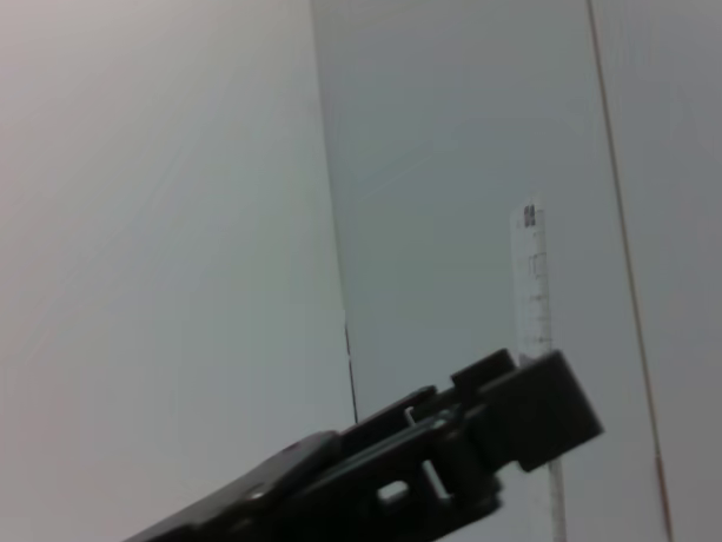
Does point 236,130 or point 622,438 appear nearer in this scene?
point 622,438

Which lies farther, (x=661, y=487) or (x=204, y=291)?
(x=204, y=291)

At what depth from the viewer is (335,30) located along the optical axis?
0.779 metres

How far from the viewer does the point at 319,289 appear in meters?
0.779

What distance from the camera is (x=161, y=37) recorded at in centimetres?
72.6

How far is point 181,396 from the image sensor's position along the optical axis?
27.35 inches

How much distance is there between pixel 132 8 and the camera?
2.342 ft

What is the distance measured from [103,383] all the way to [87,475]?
82 mm

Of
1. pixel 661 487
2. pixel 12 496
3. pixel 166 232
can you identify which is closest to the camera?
pixel 661 487

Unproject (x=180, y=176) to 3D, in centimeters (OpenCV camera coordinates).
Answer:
(-18.0, -9.5, 71.8)

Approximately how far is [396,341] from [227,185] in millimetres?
237

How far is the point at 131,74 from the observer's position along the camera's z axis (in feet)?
2.315

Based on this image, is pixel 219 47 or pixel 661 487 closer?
pixel 661 487

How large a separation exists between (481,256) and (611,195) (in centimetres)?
13.9

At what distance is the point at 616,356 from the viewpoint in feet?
1.556

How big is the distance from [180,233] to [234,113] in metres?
0.143

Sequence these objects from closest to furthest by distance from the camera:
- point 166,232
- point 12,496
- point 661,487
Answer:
point 661,487 < point 12,496 < point 166,232

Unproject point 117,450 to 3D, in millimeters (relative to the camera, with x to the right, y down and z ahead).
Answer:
(-223, 165, 660)

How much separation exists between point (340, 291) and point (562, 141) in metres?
0.348

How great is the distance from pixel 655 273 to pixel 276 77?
0.485 metres

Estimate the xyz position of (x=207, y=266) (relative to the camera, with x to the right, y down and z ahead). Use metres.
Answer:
(-0.154, -0.004, 0.721)

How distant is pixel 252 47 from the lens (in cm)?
77.4

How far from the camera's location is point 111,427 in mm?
660
